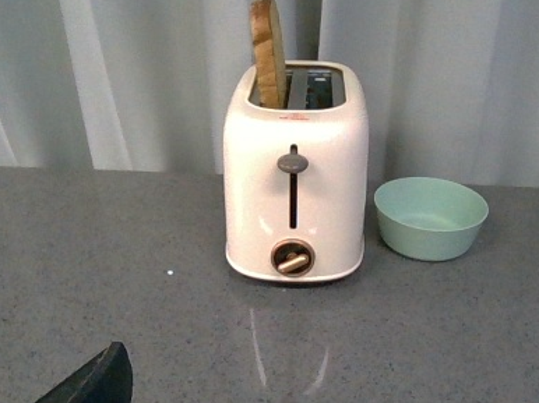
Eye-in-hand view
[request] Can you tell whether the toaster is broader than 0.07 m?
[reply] yes
